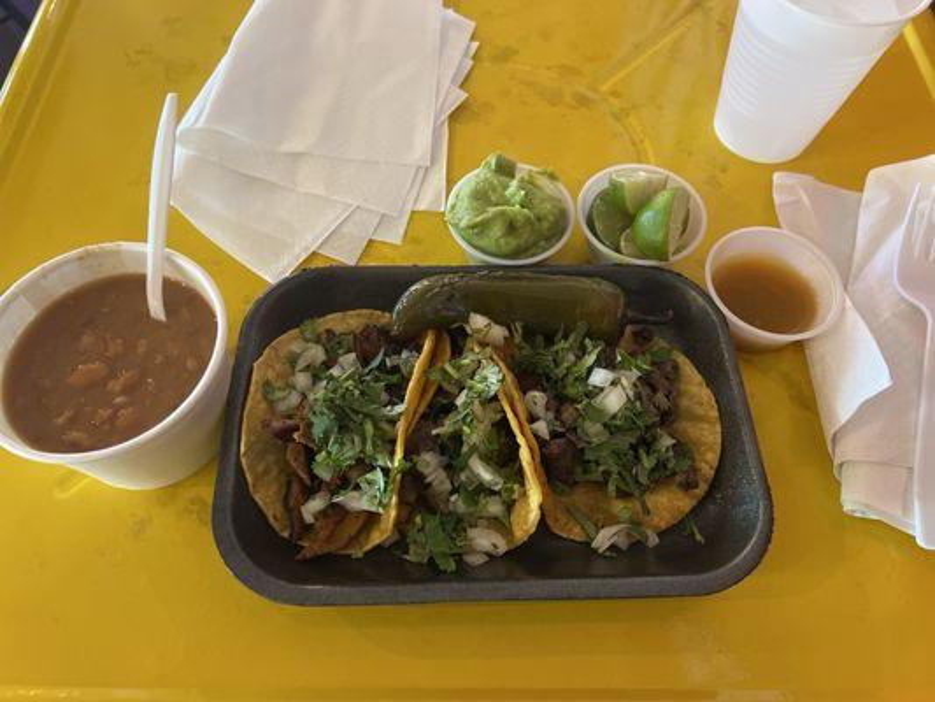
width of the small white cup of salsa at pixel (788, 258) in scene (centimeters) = 6
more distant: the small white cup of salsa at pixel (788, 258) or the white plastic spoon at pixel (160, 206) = small white cup of salsa
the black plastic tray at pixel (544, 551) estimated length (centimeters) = 22
